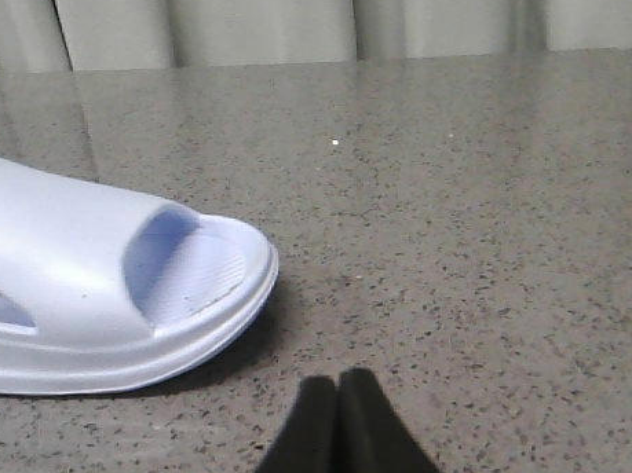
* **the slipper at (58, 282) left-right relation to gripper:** left
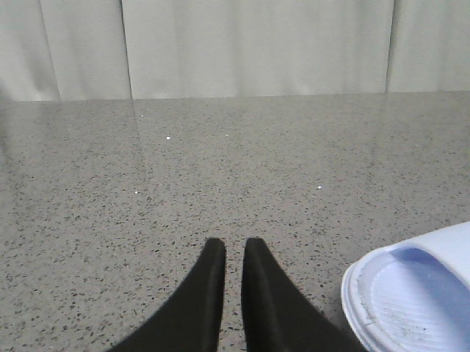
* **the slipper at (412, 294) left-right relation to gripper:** right
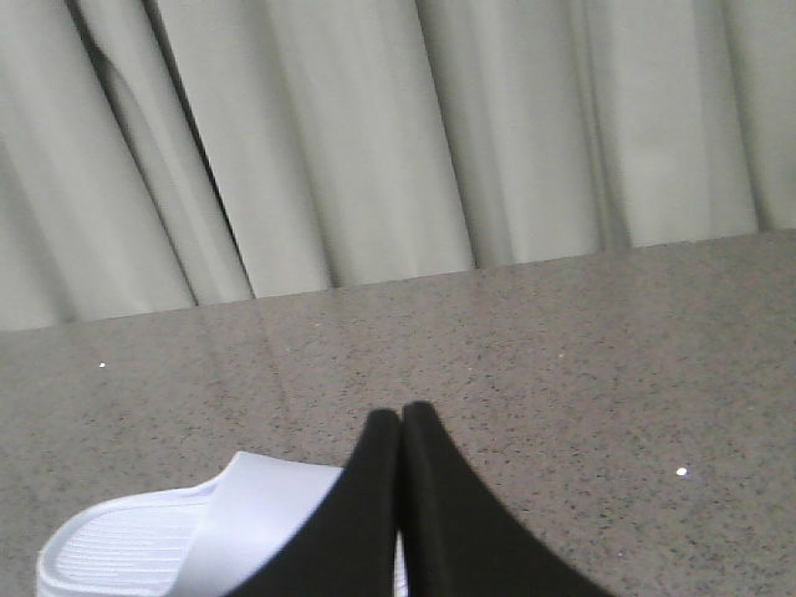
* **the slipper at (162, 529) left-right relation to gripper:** left
